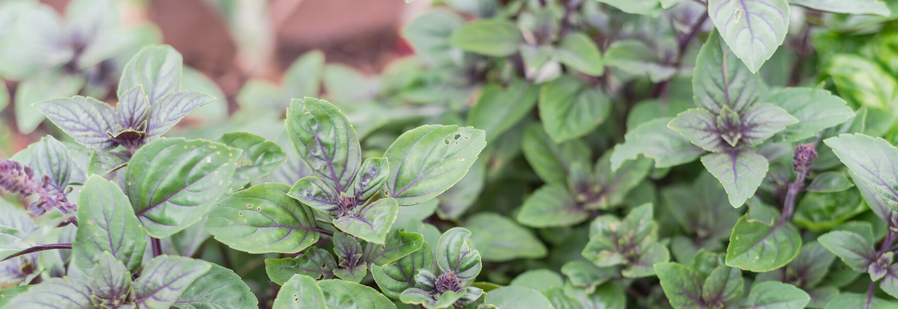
Q1. What's the actual width across the dark green leaf at <263, 221>?
(1) 3 cm (2) 5 cm
A1. (1) 3 cm

Q2. Width of the green leaf at <178, 182> please.
(1) 2 cm (2) 4 cm
A2. (2) 4 cm

Q3. What distance separates the dark green leaf at <263, 221> from the camera?
(1) 28 cm (2) 19 cm (3) 43 cm (4) 64 cm
A3. (1) 28 cm

Q4. How long would the dark green leaf at <263, 221> be if I held it up to a ruler?
(1) 3 cm (2) 5 cm
A4. (2) 5 cm

Q5. Work out how far the green leaf at <178, 182> is from the camera's viewpoint.
(1) 238 cm (2) 116 cm (3) 57 cm (4) 28 cm
A5. (4) 28 cm

